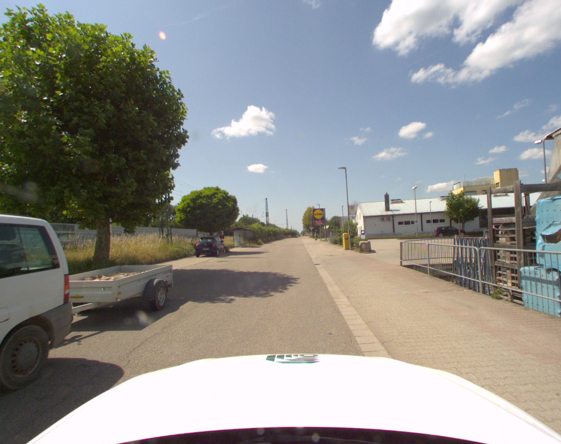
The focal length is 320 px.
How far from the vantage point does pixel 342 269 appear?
12635 mm

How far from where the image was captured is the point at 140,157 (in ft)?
39.5

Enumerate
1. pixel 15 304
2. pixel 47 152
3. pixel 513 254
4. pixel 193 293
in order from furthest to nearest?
1. pixel 47 152
2. pixel 193 293
3. pixel 513 254
4. pixel 15 304

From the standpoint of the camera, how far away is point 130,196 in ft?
41.1

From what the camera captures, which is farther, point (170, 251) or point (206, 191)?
point (206, 191)

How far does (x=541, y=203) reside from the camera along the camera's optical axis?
5.80 m

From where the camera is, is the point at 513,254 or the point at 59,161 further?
the point at 59,161

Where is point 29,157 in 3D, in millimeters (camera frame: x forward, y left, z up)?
(9541, 7286, 1843)

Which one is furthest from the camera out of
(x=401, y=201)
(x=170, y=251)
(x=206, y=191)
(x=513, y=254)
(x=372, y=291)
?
(x=401, y=201)

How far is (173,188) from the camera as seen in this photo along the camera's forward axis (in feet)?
48.2

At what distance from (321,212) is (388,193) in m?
14.2

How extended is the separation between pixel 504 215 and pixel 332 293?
4.66 meters

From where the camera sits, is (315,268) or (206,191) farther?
(206,191)

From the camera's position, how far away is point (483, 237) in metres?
8.58

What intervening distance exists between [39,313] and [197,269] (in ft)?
37.1

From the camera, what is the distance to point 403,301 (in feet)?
21.4

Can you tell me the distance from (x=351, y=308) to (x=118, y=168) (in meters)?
9.08

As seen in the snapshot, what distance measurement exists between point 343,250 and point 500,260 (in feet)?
56.1

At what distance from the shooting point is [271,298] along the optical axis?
7491mm

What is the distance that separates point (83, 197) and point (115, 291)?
210 inches

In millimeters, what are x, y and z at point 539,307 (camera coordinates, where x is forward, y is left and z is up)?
(5935, -4955, -1616)

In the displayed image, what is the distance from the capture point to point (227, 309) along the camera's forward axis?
6596 millimetres

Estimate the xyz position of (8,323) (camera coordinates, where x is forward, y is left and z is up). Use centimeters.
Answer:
(321, 270, -100)
